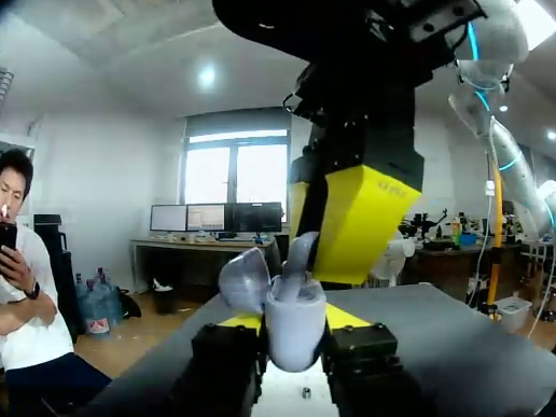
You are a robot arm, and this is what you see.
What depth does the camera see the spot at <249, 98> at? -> Maybe 2.77 m.
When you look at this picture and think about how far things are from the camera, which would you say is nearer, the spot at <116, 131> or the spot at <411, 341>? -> The spot at <411, 341>, by the look of it.
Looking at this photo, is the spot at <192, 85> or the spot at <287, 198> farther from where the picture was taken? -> The spot at <287, 198> lies farther out.
